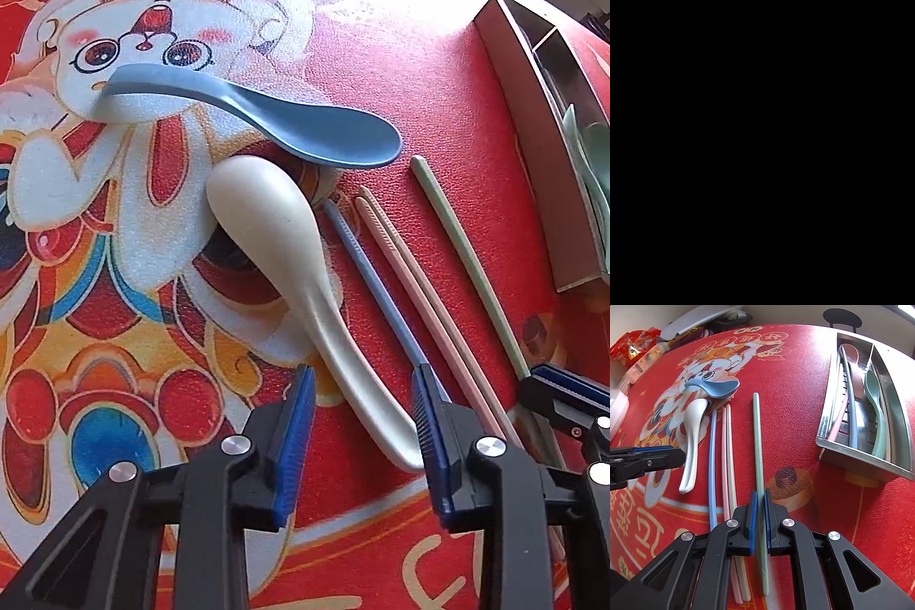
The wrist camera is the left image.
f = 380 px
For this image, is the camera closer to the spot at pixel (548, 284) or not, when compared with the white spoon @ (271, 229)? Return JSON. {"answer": false}
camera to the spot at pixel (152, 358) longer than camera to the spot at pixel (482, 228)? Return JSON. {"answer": false}
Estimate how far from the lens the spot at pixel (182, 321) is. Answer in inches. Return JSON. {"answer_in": 5.5}
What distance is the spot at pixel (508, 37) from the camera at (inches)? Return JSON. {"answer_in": 8.4}
